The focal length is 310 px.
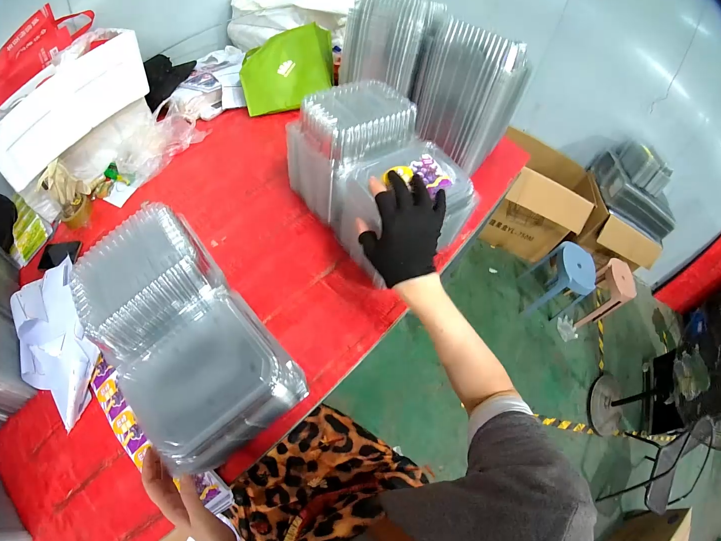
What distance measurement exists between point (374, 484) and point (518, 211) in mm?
1633

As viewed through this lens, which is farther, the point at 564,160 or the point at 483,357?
the point at 564,160

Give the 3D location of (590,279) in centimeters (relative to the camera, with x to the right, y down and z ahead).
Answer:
(131.0, 3.0, 137.7)

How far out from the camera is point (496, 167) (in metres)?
0.782

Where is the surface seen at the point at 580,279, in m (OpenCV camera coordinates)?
(1.221, 0.034, 1.377)

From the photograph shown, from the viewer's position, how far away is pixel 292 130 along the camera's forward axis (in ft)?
1.670

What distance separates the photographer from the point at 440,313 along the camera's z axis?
0.393 metres

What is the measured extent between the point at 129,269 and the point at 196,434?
0.203 metres

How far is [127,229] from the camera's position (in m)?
0.310

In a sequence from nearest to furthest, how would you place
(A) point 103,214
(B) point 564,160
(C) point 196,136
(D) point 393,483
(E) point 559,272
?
(D) point 393,483 → (A) point 103,214 → (C) point 196,136 → (E) point 559,272 → (B) point 564,160

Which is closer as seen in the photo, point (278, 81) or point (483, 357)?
point (483, 357)

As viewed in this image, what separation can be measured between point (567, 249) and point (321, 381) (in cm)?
153.8

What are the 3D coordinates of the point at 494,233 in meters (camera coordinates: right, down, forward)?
(0.879, -0.250, 1.871)

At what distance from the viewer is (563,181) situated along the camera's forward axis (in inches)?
68.73

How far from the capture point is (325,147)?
1.498ft

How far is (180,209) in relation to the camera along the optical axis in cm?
60.6

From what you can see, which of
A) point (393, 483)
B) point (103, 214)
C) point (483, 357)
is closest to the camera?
point (483, 357)

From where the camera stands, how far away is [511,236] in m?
1.829

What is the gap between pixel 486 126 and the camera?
2.005 feet

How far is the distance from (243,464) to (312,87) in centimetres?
91.5

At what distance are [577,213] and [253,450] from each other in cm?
191.4

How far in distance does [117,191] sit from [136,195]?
0.256 feet

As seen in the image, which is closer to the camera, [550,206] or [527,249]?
[550,206]
